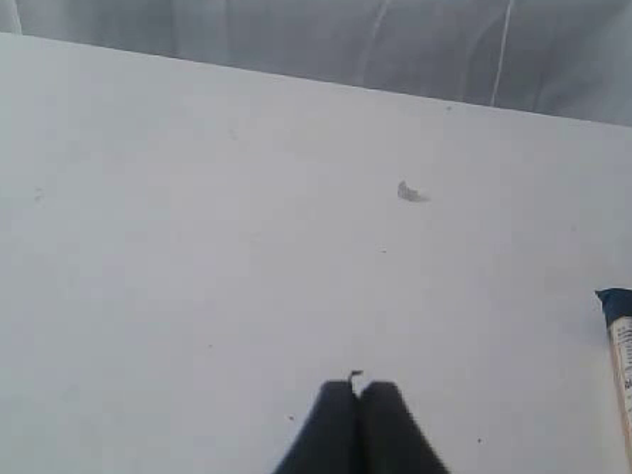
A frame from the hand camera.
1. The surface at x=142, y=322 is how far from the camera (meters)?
0.374 m
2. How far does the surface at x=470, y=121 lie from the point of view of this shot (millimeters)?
671 mm
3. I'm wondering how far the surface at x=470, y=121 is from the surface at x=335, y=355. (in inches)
14.9 in
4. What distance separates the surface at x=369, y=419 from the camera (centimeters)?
10.0 cm
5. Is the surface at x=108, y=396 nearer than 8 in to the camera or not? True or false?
false
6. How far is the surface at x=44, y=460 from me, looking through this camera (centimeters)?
29.7 cm
